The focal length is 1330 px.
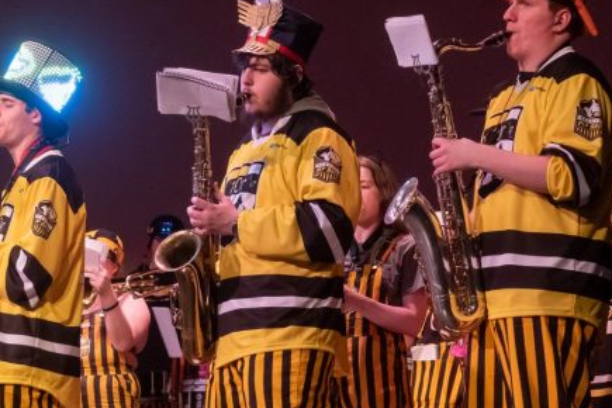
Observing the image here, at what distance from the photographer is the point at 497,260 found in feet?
13.2

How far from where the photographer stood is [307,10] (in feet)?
32.0

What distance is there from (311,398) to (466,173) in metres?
1.25

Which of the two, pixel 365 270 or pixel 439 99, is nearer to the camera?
pixel 439 99

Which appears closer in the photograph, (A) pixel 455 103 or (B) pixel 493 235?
(B) pixel 493 235

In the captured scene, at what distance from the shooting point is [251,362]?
14.1ft

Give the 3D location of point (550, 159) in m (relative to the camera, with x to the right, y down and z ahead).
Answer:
(0.71, -0.13, 3.93)

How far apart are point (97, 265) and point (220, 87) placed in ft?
5.85

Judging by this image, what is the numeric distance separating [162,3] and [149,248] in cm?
190

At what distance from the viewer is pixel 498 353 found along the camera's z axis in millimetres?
4010

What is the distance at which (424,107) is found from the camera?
945cm

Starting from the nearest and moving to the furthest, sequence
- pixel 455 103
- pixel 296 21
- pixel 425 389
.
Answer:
1. pixel 296 21
2. pixel 425 389
3. pixel 455 103

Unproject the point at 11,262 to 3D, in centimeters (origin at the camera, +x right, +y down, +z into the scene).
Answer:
(-105, 21, 470)

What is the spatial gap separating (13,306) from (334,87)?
17.1ft

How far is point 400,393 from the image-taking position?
19.4 feet

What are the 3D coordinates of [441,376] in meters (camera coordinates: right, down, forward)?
(0.57, 0.72, 5.68)

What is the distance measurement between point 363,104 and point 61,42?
251cm

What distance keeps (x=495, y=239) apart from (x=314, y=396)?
0.80 m

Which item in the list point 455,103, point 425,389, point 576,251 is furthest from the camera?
point 455,103

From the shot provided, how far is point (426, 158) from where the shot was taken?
9265 millimetres

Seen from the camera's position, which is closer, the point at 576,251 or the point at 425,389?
the point at 576,251

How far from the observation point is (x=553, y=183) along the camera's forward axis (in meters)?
3.90

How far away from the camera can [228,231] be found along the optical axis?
4420 millimetres
